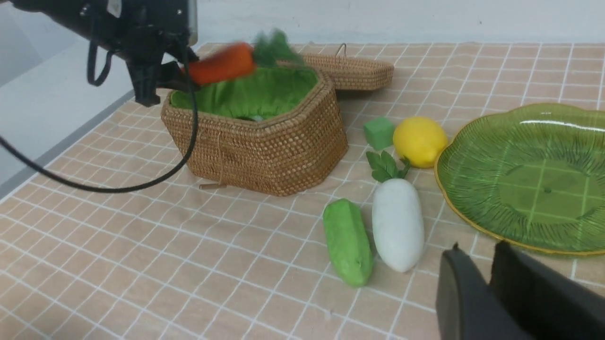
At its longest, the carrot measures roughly 8.5 cm.
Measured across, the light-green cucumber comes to 4.7 cm.
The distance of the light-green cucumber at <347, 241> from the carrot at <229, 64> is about 26.5 cm.
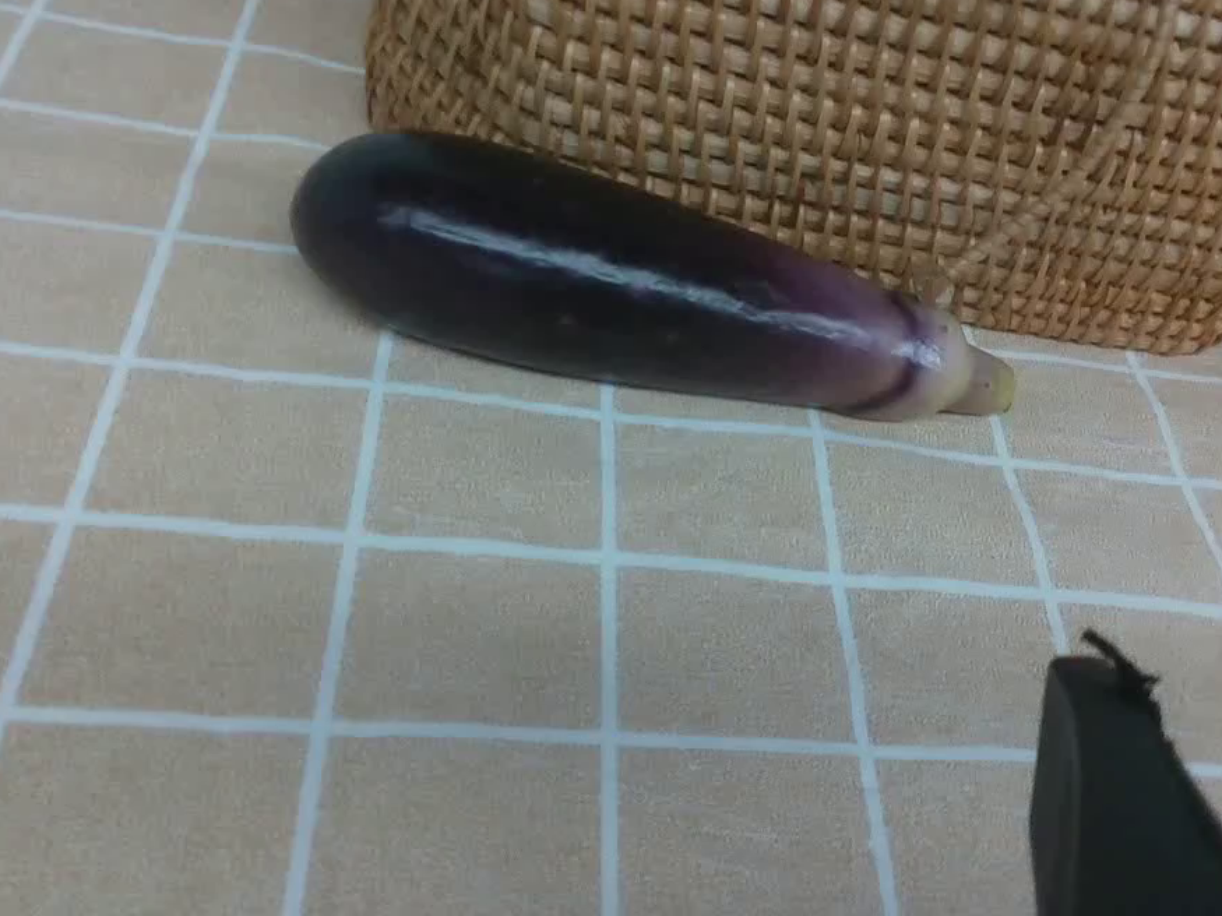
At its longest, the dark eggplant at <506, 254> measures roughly 17.8 cm.
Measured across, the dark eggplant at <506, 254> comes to 4.1 cm.
